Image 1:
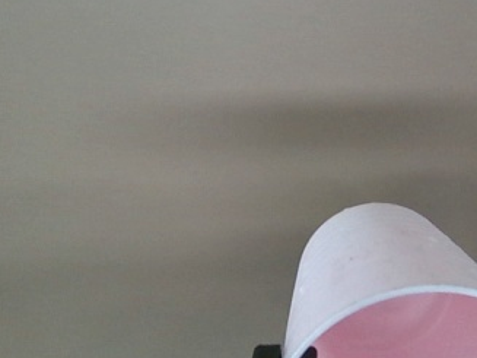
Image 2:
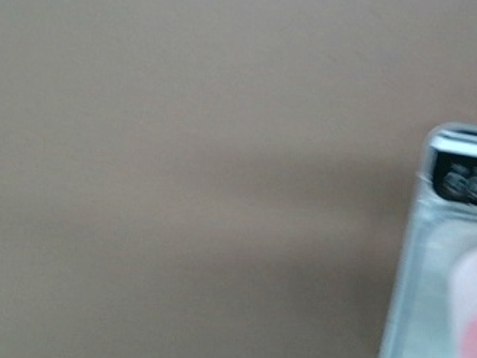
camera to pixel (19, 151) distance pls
About 0.419 m

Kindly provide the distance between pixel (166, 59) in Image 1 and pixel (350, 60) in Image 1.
About 0.111 m

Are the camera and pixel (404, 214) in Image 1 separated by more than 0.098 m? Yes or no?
Yes

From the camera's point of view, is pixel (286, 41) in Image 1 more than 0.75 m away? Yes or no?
No

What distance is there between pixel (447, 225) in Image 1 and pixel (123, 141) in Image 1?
About 0.219 m

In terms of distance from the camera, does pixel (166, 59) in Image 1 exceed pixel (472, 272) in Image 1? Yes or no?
Yes

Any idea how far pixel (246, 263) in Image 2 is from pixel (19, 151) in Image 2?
About 0.177 m

